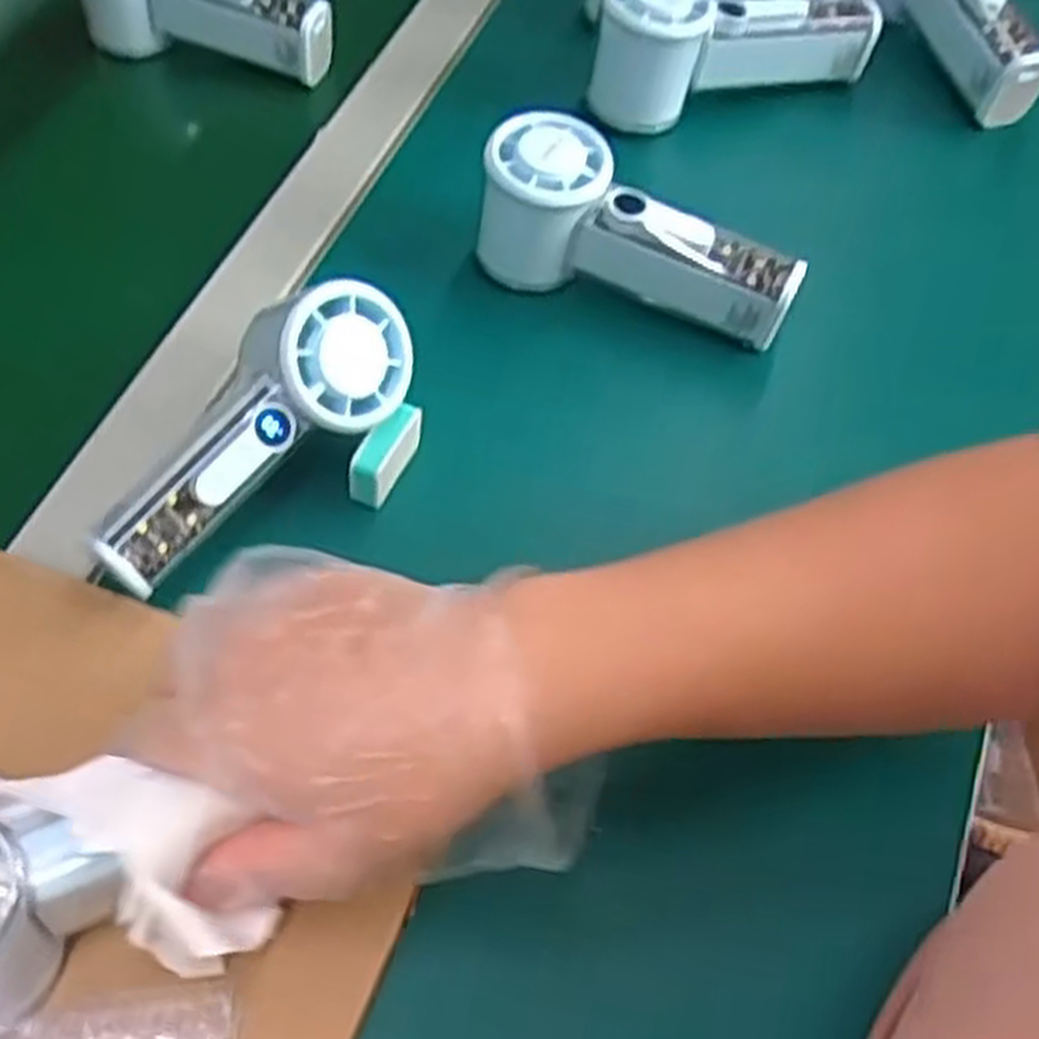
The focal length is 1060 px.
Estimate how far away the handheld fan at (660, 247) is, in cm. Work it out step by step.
Endpoints: (483, 188), (805, 270)
Real span: about 15.7 cm
Apparent span = sqrt((805 - 483)^2 + (270 - 188)^2) = 332 px
Distance from the camera = focal length * real span / apparent span = 1060 * 15.7 / 332 = 50.1 cm
